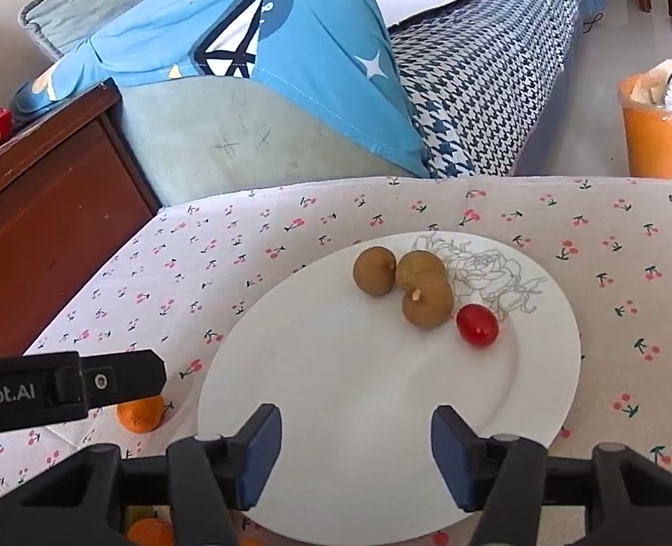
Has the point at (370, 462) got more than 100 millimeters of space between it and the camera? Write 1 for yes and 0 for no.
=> 1
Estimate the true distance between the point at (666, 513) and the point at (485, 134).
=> about 58 centimeters
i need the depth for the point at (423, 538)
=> about 17 centimeters
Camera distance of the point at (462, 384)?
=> about 22 centimeters
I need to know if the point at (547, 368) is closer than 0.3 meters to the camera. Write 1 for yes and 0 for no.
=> 1
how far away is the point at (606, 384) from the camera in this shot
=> about 20 centimeters
